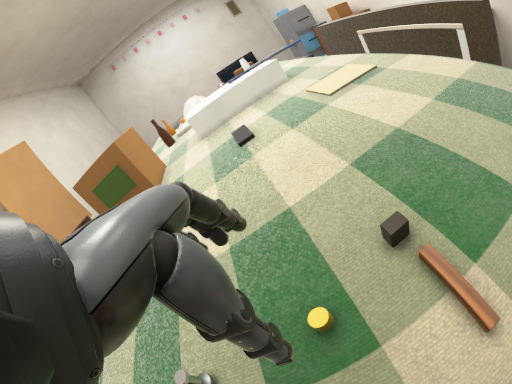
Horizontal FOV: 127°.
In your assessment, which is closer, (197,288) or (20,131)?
(197,288)

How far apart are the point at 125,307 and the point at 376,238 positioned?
0.331m

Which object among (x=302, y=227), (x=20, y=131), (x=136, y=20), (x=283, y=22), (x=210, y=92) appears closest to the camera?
(x=302, y=227)

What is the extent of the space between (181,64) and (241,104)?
435.7 cm

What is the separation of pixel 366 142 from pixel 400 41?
1563 millimetres

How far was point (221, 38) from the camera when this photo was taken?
174.24 inches

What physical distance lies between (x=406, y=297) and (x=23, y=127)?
157.68 inches

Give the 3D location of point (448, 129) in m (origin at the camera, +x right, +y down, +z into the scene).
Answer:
(0.390, -0.127, 0.341)

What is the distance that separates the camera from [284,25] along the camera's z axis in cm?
315.8

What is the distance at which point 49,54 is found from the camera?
197.0cm

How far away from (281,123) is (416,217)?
612mm

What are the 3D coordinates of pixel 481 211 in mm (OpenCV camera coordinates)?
(317, 27, 213)

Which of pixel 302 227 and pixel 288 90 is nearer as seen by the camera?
pixel 302 227

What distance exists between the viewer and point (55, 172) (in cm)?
234.8

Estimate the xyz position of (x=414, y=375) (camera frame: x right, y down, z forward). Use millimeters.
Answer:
(167, 194, 147)

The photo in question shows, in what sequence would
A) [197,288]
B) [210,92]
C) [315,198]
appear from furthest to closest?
[210,92]
[315,198]
[197,288]

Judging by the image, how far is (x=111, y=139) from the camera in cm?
435.3

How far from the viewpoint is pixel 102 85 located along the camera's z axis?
164.58 inches

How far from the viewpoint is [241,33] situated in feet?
14.647

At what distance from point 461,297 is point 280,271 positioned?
0.272 metres

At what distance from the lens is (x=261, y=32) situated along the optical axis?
4544 millimetres

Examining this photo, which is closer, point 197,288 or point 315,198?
point 197,288

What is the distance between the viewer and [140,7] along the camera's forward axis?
2.945 metres
